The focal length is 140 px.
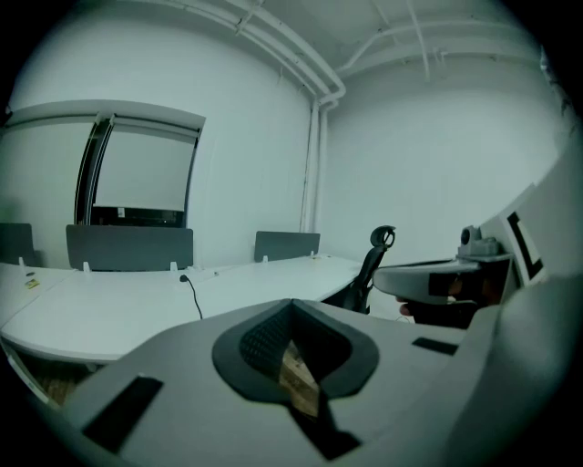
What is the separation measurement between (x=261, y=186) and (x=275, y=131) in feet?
1.840

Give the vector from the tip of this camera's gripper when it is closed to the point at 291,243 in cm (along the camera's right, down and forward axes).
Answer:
(-0.9, 4.3, 113.0)

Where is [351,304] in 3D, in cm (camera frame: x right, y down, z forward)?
(44.1, 53.6, 91.3)

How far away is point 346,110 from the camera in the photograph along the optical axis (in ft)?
4.582

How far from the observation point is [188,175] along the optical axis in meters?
0.830

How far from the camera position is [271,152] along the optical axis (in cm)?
111.5

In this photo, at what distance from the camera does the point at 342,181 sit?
1.484 metres

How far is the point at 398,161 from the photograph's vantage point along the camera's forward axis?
1085mm

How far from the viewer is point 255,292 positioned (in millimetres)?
603

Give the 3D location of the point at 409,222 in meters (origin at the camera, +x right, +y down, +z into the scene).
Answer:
(1.109, -0.098, 1.067)

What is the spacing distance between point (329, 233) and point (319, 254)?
289 mm

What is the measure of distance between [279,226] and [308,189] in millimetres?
528

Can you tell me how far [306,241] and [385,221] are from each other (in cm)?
82.9

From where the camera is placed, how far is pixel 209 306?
43.1 centimetres

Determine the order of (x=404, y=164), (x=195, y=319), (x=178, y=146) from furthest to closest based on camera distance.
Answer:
(x=404, y=164), (x=178, y=146), (x=195, y=319)

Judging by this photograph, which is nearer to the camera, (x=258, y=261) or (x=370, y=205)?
(x=258, y=261)

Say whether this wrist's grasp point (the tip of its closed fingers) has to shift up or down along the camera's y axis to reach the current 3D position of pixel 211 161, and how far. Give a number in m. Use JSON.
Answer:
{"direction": "up", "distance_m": 0.530}

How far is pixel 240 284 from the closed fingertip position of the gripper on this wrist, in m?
0.654

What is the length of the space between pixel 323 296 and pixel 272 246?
0.592 metres

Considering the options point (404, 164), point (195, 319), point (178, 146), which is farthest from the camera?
point (404, 164)

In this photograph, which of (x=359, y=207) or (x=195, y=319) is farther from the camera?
(x=359, y=207)

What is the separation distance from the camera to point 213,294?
52.3 centimetres

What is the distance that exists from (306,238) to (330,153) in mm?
1132

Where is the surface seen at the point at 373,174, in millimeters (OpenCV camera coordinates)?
(854, -611, 1268)

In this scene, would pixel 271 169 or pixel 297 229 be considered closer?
pixel 271 169

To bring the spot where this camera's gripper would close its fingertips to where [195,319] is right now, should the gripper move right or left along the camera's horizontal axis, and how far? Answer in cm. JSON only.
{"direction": "left", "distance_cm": 32.1}

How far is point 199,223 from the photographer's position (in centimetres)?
78.5
